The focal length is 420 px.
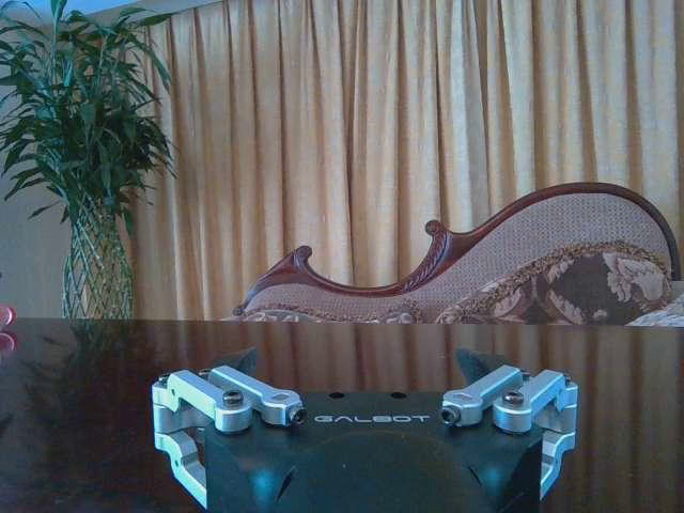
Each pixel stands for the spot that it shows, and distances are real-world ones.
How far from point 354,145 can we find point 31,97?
151.7cm

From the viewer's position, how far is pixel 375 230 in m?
2.258

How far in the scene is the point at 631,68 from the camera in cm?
190.0

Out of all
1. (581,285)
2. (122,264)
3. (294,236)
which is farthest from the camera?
(294,236)

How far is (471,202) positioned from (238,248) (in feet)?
4.406

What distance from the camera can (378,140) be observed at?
2.232 m

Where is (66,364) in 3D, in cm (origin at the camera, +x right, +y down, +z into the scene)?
(-27.9, 10.9, 42.8)

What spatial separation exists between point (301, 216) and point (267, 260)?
327 millimetres

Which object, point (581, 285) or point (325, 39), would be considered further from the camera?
point (325, 39)

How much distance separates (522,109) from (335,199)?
3.376ft

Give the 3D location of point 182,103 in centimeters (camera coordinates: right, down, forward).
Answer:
(-94.5, -95.2, 253.6)

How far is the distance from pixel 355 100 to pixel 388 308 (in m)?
1.241

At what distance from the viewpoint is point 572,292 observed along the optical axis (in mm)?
1256

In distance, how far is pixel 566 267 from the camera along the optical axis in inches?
50.30

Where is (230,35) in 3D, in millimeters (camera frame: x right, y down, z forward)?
(-626, -1308, 2431)

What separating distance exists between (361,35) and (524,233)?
1423mm

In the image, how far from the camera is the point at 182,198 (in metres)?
2.572

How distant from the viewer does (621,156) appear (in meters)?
1.926

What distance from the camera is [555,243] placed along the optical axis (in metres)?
1.452

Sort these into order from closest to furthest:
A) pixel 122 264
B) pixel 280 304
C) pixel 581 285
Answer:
pixel 581 285
pixel 280 304
pixel 122 264

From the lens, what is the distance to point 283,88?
7.758ft

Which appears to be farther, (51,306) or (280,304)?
(51,306)

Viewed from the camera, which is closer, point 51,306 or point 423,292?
point 423,292
